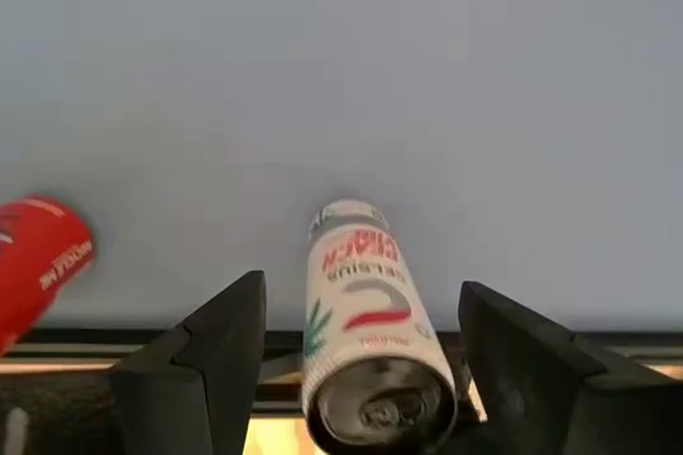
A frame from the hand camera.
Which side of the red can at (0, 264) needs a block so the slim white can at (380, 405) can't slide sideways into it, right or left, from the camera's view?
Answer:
right
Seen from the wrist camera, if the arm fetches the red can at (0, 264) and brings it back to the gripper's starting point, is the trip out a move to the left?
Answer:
yes
